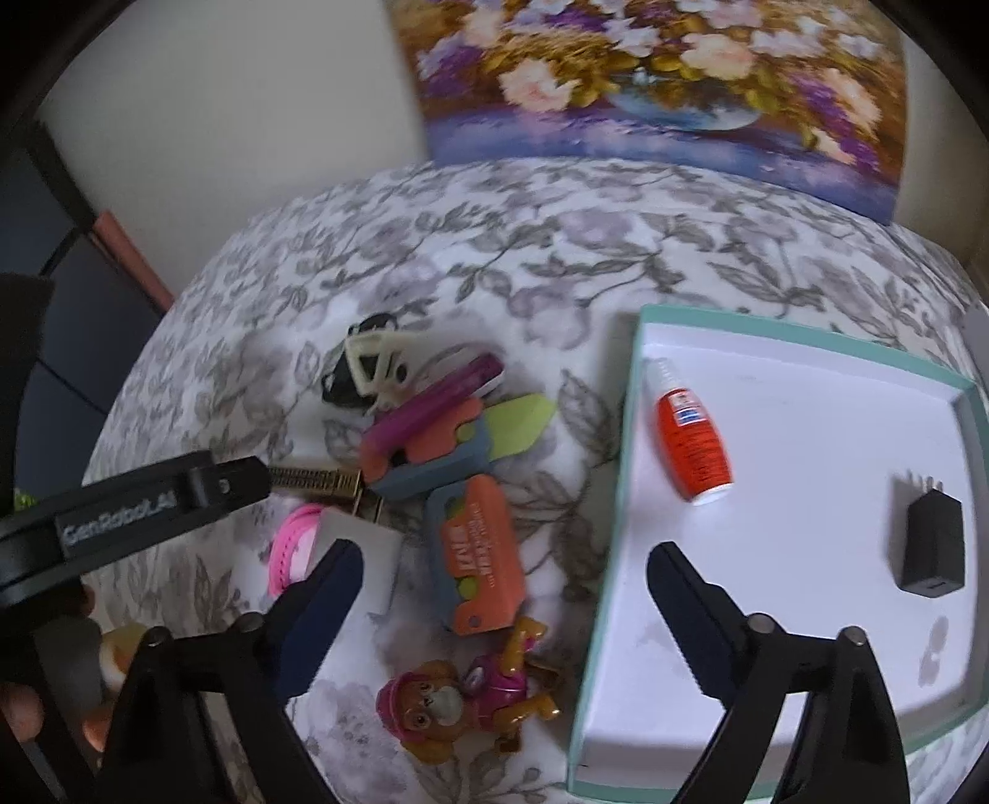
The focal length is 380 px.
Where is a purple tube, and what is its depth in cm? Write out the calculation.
Pixel: (444, 394)
Edges: (367, 449), (495, 356)
Apparent size = √((495 − 367)² + (449 − 356)²) = 158 px
Real size ≈ 8.1 cm
Depth = focal length × real size ÷ apparent size = 380 × 8.1 ÷ 158 = 19.5 cm
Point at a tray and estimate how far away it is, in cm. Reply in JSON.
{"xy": [822, 475], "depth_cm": 14.4}
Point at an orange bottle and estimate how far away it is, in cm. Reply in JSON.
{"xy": [688, 439], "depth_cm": 15.4}
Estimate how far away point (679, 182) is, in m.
0.28
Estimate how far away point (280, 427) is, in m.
0.24
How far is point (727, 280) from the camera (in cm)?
21.6
